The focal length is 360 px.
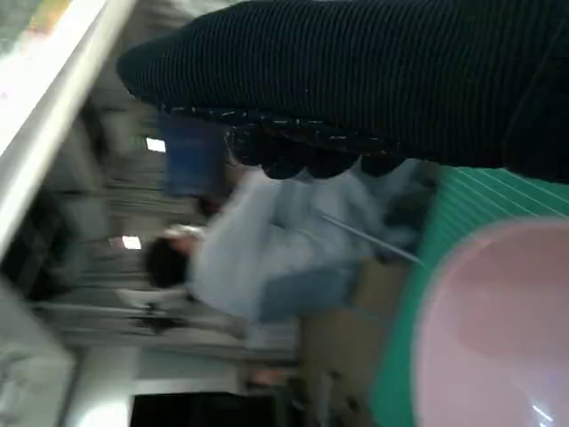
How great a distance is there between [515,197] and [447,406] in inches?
8.39

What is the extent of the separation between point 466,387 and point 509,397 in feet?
0.082

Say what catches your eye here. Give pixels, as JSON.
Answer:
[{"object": "glove", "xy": [373, 81]}, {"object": "blurred person", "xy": [240, 258]}]

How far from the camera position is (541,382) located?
8.71 inches

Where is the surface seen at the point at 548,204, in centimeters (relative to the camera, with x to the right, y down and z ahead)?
(23.0, -0.7, 30.8)

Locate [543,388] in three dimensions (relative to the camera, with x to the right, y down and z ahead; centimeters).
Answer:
(16.1, 10.9, 22.1)

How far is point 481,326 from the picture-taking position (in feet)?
0.766

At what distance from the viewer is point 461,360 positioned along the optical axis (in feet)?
0.784

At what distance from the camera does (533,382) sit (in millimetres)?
223

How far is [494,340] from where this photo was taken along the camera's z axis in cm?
23.3

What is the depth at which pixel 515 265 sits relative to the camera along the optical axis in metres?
0.210

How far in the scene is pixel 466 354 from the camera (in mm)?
239

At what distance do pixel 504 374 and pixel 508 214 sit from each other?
0.176 metres

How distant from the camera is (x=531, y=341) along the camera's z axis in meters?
0.222
